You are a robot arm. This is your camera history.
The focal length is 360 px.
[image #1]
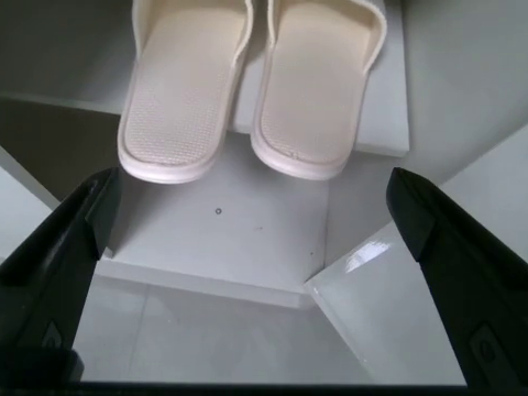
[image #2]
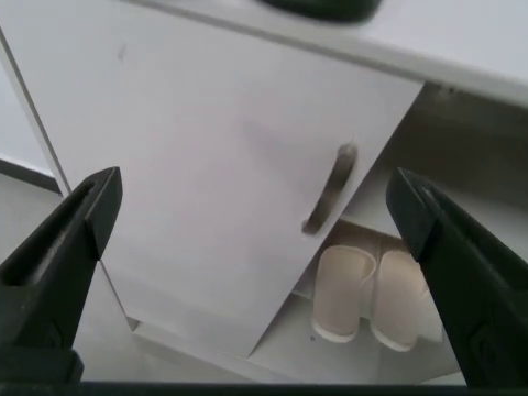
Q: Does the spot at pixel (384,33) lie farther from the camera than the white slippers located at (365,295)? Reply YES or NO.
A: NO
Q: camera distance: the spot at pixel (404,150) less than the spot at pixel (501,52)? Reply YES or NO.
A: NO
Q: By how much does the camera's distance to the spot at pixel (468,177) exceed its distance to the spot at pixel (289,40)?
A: The depth of the spot at pixel (468,177) minus the depth of the spot at pixel (289,40) comes out to 283 millimetres.
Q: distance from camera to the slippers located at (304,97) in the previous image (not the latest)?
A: In camera coordinates, the slippers located at (304,97) in the previous image (not the latest) has a depth of 271 millimetres.
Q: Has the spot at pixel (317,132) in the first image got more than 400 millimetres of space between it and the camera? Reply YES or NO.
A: NO
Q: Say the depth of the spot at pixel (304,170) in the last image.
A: The distance between the lens and the spot at pixel (304,170) in the last image is 269 millimetres.
